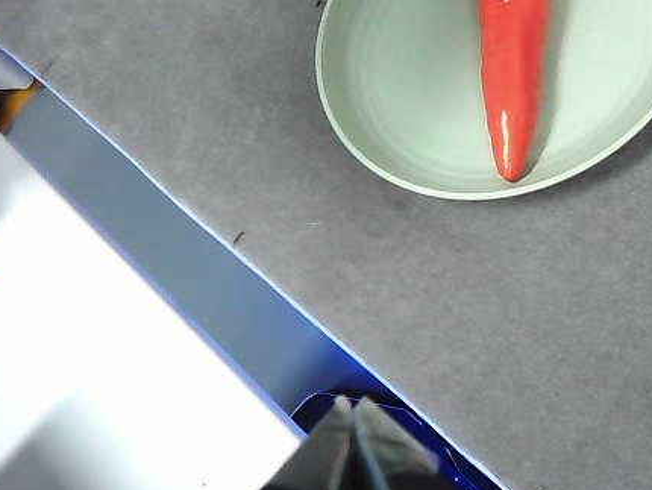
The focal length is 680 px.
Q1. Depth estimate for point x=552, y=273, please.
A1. Roughly 0.334 metres

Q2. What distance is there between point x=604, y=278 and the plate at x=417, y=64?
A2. Roughly 0.164 metres

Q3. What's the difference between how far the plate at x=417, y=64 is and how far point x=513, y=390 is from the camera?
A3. Roughly 0.079 metres

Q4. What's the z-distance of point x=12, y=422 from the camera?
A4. Roughly 0.434 metres

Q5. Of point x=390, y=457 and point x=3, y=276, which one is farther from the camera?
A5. Point x=3, y=276

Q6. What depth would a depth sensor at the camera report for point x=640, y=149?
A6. Roughly 0.338 metres

